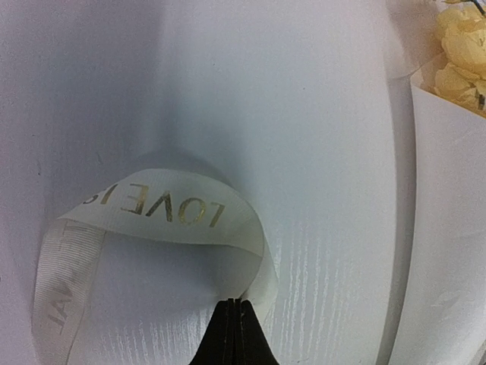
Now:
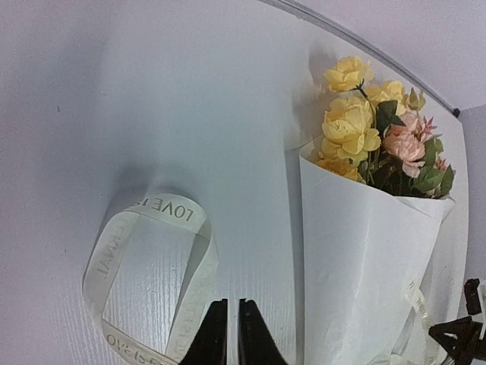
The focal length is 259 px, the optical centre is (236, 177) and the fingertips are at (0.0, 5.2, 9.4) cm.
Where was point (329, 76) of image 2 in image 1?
out of view
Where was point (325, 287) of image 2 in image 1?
[445, 318]
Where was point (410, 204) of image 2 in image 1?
out of view
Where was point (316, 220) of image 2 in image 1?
[447, 205]
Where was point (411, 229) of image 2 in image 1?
out of view
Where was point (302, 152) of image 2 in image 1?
[414, 83]
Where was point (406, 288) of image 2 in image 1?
out of view
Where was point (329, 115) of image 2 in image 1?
[460, 24]
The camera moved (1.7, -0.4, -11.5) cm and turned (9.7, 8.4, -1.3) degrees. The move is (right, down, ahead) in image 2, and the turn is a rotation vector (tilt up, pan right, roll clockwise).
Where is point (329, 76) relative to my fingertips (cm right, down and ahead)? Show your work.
Same point in image 1: out of view, so can't triangulate
Estimated depth ~ 25.3 cm
Right of the camera ~ 10.1 cm
Down from the camera ~ -10.9 cm
Offset = (right, down, depth) - fingertips = (10.1, -10.9, 25.3) - (0.0, 5.2, 9.4) = (10.1, -16.1, 15.9) cm
Would the fingertips close on that exact spot? no
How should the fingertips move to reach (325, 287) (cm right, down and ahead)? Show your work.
Same point in image 1: (445, 318)
Lens distortion: too large to triangulate
Estimated depth ~ 21.0 cm
Right of the camera ~ 8.0 cm
Down from the camera ~ 9.8 cm
Offset = (right, down, depth) - fingertips = (8.0, 9.8, 21.0) - (0.0, 5.2, 9.4) = (8.0, 4.6, 11.6) cm
Would the fingertips close on that exact spot? no
